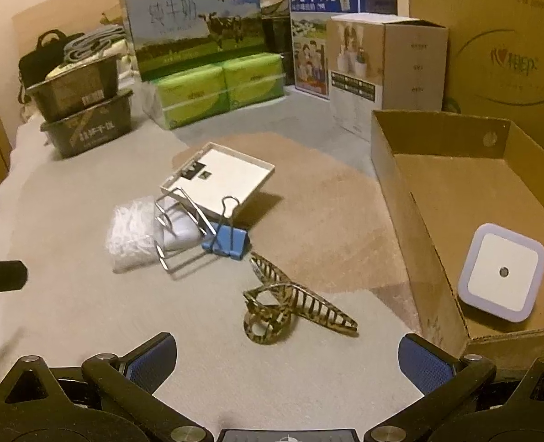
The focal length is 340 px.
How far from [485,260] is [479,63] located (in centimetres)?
33.9

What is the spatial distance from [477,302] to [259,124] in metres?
0.46

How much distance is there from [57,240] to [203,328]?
25.8 centimetres

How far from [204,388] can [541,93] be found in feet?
1.65

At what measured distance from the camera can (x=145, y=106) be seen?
0.69 meters

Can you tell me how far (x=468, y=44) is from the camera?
15.40 inches

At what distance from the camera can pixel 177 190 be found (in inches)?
13.49

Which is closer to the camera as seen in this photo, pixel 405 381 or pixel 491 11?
pixel 405 381

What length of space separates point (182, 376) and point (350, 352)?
120 mm

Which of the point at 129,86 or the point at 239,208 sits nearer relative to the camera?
the point at 239,208

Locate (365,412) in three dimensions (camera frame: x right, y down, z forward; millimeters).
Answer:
(58, 119, 183)

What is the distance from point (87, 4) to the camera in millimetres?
1212

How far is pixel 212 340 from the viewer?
0.24 metres

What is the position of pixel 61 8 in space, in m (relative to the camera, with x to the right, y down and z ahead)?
(-0.998, -1.031, 1.157)

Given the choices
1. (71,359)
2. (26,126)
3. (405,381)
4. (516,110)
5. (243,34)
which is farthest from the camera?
(26,126)

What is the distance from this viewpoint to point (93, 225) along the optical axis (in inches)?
15.18

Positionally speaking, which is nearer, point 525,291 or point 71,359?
point 525,291

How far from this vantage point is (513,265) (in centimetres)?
20.7

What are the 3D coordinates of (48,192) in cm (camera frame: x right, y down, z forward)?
(-38.0, -5.8, 49.2)

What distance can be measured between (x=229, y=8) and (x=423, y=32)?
39.6 centimetres

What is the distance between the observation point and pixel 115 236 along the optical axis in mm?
318

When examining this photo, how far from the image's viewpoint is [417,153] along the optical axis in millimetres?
432

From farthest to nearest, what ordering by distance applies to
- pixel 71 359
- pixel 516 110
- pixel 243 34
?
pixel 243 34
pixel 516 110
pixel 71 359
